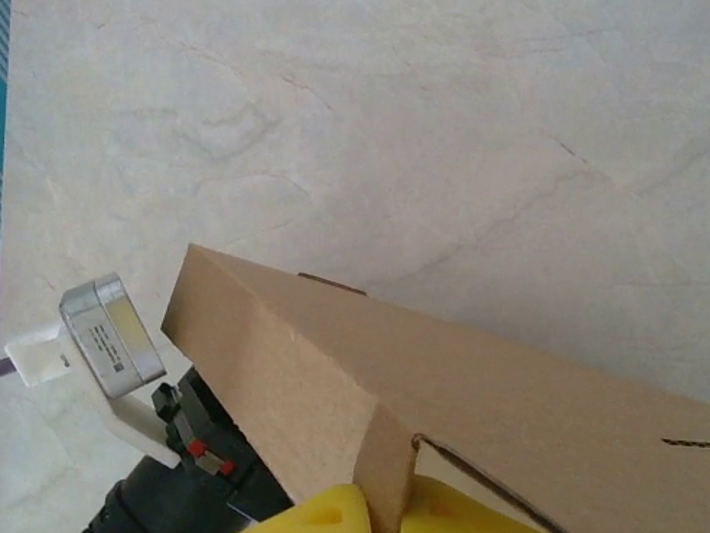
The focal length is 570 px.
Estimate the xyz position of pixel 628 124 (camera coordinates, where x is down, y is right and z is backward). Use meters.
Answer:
(-0.070, 0.135, -0.278)

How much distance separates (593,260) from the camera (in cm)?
28.4

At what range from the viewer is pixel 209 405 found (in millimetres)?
231

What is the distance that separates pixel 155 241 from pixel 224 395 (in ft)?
1.02

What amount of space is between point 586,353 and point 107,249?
37.8 cm

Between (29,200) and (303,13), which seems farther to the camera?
(29,200)

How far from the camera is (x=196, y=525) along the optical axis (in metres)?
0.23

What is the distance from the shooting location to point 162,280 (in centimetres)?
44.0

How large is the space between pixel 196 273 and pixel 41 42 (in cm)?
42.5

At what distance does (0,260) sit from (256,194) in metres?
0.32

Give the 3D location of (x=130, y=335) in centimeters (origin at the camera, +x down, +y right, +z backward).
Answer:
(2.6, -8.5, -21.6)

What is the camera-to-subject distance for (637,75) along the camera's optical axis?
27.7cm

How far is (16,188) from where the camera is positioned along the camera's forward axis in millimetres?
538

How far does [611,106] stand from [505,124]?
53 millimetres

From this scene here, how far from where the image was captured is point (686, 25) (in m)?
0.27

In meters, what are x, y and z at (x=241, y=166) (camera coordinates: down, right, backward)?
(-0.069, -0.079, -0.402)

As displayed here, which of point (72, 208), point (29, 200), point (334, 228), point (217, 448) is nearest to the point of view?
point (217, 448)

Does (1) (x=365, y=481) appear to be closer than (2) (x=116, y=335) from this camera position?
Yes

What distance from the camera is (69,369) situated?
225 millimetres

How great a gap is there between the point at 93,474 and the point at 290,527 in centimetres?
47.9

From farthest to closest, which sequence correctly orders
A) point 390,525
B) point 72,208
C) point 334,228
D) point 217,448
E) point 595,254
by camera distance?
point 72,208 > point 334,228 > point 595,254 > point 217,448 > point 390,525

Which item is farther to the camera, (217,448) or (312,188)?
(312,188)

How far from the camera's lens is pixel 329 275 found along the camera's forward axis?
14.39 inches
